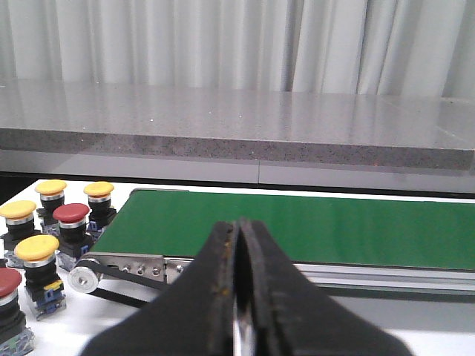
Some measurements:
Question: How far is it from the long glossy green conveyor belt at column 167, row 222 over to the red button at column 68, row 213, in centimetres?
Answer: 11.3 centimetres

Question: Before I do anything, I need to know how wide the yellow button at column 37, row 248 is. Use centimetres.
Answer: 3.8 centimetres

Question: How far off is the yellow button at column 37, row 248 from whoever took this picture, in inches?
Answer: 13.9 inches

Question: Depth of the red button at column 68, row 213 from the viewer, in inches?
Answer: 16.4 inches

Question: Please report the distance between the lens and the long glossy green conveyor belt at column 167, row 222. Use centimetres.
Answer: 41.6 centimetres

